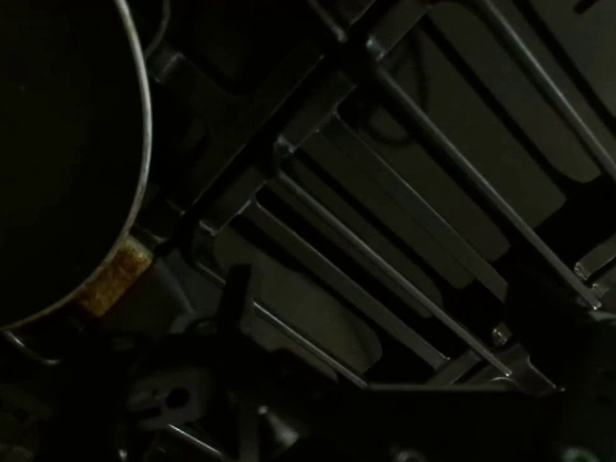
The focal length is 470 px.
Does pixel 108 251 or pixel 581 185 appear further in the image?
pixel 581 185

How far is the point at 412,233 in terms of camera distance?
0.966 ft

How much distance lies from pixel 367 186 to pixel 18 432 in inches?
12.81

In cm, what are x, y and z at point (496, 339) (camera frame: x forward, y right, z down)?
(31.9, 12.6, 7.2)

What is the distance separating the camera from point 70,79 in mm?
205

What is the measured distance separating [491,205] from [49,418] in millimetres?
342

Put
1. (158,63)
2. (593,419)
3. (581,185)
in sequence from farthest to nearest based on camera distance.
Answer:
(581,185)
(158,63)
(593,419)

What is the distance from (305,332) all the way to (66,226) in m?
0.169

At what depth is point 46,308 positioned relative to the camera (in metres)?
0.199

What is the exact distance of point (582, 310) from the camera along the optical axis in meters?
0.128

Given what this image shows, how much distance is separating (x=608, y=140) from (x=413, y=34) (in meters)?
0.137

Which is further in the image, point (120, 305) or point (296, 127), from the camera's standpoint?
point (296, 127)

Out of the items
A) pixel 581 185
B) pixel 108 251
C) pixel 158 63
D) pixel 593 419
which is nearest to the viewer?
pixel 593 419

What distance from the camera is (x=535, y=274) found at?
0.494ft

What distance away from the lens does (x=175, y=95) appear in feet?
0.765

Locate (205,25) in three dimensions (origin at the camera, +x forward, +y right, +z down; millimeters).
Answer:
(228, -50, -100)

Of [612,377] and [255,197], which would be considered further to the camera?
[255,197]

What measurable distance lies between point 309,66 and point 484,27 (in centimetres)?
10.1

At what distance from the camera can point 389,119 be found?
0.260 m

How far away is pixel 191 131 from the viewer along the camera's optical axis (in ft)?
0.797

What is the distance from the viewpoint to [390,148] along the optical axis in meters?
0.270

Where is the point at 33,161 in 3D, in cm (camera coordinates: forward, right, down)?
(21.7, -12.9, -3.3)

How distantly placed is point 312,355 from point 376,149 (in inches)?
5.87
